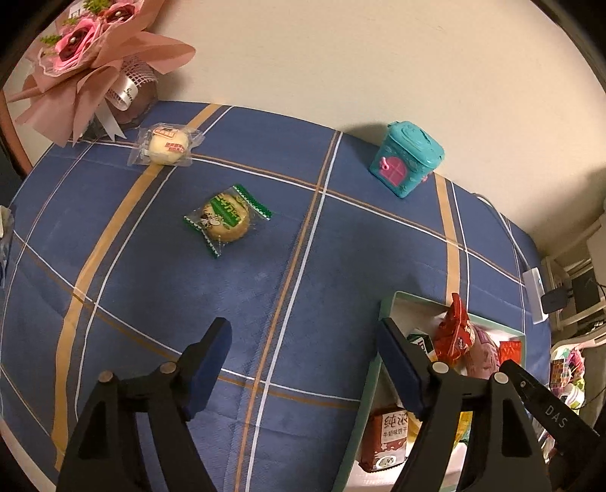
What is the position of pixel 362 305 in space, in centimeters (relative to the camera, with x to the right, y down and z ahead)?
(6.3, 4.7, 23.2)

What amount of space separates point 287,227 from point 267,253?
0.037 meters

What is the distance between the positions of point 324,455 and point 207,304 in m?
0.185

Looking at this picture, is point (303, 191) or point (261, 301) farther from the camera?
point (303, 191)

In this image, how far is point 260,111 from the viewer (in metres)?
0.339

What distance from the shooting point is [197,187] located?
253 millimetres

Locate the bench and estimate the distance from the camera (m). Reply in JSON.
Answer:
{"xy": [152, 288], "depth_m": 0.197}

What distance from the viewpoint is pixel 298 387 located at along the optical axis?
0.617 feet

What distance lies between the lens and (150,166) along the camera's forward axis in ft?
0.833

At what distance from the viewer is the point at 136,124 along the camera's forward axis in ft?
0.930

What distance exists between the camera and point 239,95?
12.63 inches

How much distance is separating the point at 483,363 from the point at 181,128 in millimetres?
460

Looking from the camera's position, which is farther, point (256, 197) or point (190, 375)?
point (256, 197)

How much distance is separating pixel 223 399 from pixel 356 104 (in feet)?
1.390

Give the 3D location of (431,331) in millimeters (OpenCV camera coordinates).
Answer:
(149, 82, 230)

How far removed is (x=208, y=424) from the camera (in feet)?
0.513

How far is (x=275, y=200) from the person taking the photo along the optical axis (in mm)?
264

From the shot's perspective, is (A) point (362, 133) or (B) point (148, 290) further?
(A) point (362, 133)
